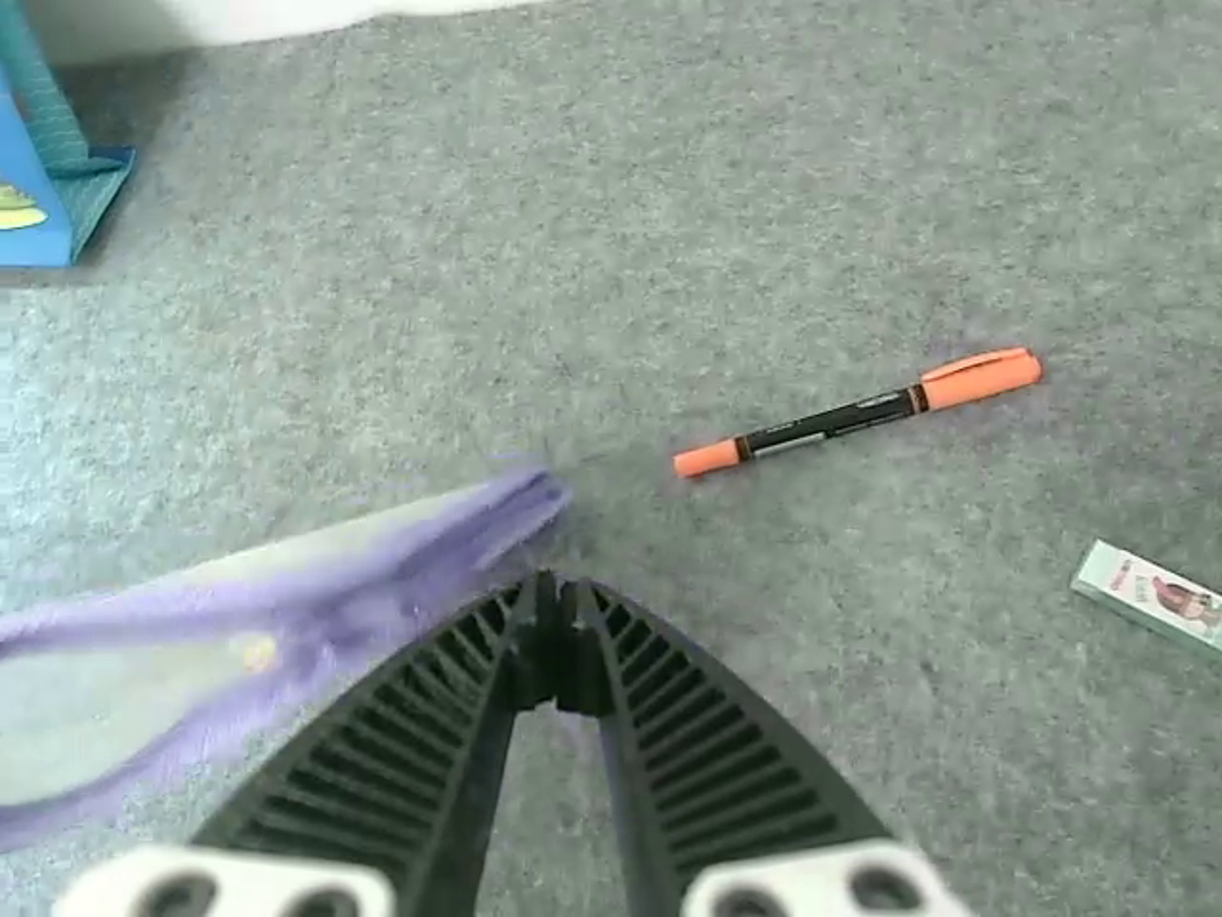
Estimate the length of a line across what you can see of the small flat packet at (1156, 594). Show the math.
Actual size ≈ 1.9 cm
Opposite edges: (1144, 623), (1167, 570)
Apparent size = sqrt((1167 - 1144)^2 + (623 - 570)^2) = 58 px
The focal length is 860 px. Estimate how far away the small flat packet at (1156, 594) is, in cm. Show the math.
Depth = focal length * actual size / apparent size = 860 * 1.9 / 58 = 28.2 cm
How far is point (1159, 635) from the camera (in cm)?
28.7
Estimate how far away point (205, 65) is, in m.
0.530
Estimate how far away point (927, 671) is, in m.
0.303
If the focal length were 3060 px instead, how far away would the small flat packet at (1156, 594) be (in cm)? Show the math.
Depth = focal length * actual size / apparent size = 3060 * 1.9 / 58 = 100.2 cm
